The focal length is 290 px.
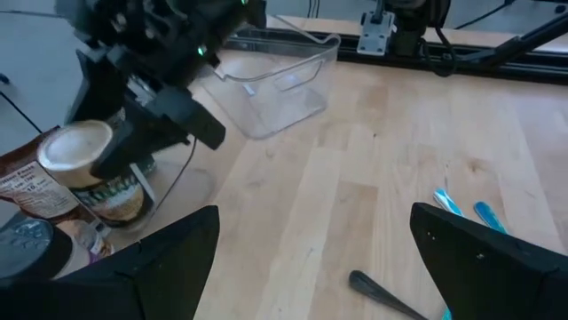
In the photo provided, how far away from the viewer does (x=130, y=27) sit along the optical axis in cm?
19.7

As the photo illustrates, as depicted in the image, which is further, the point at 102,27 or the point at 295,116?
the point at 295,116

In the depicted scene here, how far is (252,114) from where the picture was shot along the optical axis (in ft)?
1.235

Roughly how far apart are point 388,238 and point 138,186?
0.853 feet

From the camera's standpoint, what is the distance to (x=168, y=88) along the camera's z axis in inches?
8.03

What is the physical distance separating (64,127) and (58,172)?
1.94 inches

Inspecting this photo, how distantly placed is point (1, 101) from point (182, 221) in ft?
8.959

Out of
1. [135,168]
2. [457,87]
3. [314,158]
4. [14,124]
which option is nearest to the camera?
[135,168]

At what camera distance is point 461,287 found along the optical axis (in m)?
0.080

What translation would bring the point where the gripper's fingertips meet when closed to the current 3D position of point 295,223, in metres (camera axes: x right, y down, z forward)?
(0.001, 0.049, 0.215)

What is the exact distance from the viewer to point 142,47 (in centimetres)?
21.2

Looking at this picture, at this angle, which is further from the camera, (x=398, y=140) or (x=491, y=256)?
(x=398, y=140)

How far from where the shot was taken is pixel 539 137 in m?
0.389

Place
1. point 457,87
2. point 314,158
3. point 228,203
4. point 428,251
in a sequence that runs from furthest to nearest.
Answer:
1. point 457,87
2. point 314,158
3. point 228,203
4. point 428,251

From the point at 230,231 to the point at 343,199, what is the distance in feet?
0.445

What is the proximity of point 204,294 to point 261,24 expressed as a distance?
273 mm

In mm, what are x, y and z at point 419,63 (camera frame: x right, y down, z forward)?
(234, -174, 502)

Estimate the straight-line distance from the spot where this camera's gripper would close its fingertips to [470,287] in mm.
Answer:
54

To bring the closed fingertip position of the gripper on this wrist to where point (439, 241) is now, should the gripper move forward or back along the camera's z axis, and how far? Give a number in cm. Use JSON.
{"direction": "back", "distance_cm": 2.1}

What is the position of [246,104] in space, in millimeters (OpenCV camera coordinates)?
(-51, -74, 366)

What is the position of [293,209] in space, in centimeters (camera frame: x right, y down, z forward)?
(0.8, 5.4, 33.7)

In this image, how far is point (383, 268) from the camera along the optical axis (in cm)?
28.4

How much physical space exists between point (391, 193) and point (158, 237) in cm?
31.1

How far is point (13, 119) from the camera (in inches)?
71.78

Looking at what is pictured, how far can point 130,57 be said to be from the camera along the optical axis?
0.215 m

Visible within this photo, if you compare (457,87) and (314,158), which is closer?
(314,158)

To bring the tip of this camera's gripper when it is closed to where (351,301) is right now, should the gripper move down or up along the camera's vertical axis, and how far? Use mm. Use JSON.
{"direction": "down", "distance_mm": 110}
